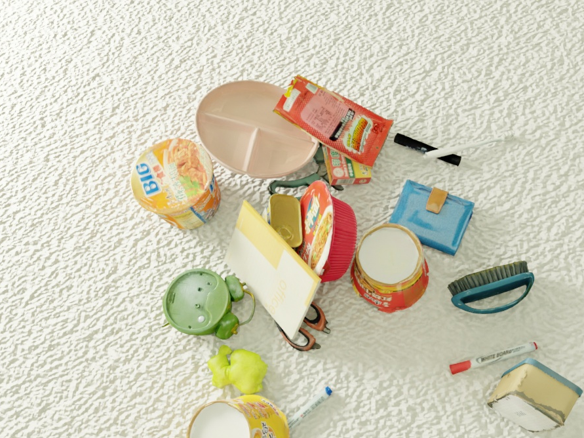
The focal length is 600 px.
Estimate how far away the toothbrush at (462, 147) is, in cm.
111.4
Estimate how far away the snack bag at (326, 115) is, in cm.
110.4
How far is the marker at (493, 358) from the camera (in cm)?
98.2
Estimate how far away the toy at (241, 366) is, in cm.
101.2
